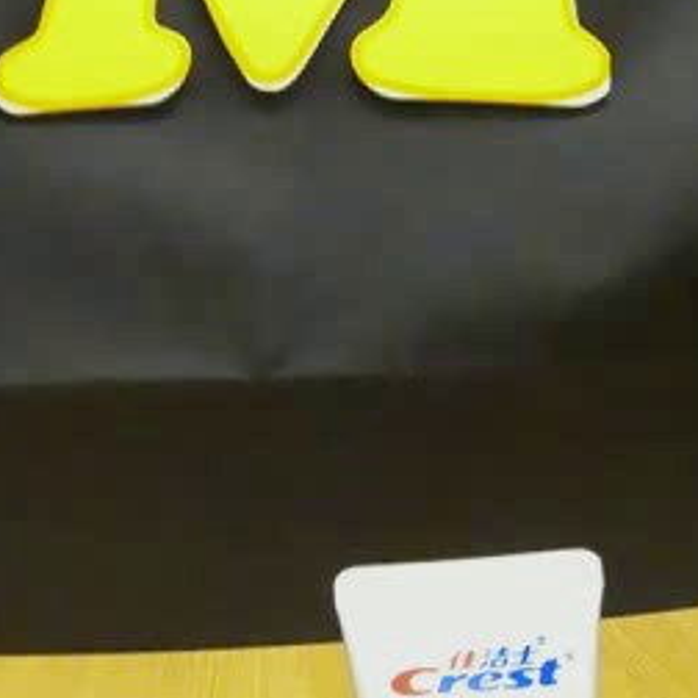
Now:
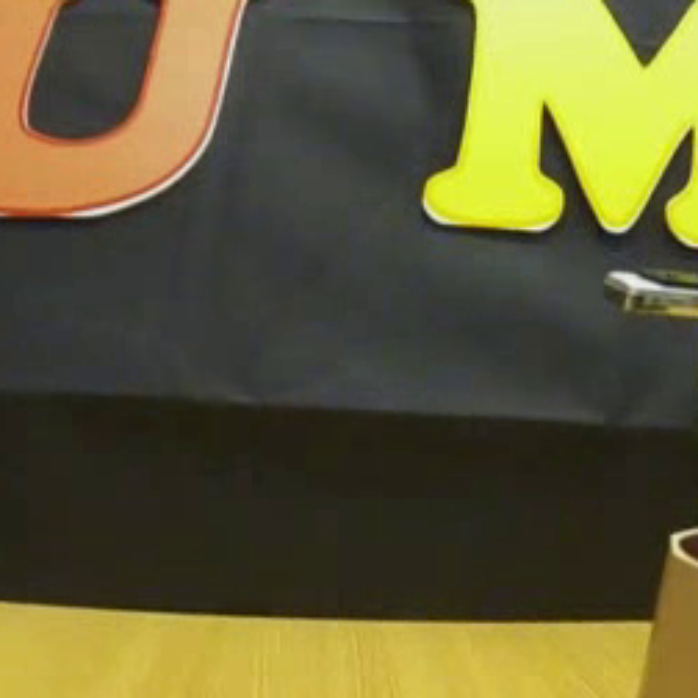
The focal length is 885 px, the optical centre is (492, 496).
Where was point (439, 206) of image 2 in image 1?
[11, 91]
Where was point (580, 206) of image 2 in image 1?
[215, 60]
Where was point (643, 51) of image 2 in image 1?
out of view
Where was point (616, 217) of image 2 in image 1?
[270, 69]
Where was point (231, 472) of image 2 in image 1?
out of view
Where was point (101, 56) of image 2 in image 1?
out of view
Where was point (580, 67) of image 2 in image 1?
out of view
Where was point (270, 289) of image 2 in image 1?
out of view
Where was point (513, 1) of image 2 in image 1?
out of view
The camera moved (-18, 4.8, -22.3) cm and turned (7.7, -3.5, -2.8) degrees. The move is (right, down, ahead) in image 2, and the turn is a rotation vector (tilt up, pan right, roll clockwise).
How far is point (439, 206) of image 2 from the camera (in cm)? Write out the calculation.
Match in image 1: (11, 91)
Lens distortion: too large to triangulate
Estimated depth ≈ 64.0 cm
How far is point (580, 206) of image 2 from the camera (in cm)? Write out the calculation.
Match in image 1: (215, 60)
Lens distortion: too large to triangulate
Estimated depth ≈ 66.6 cm
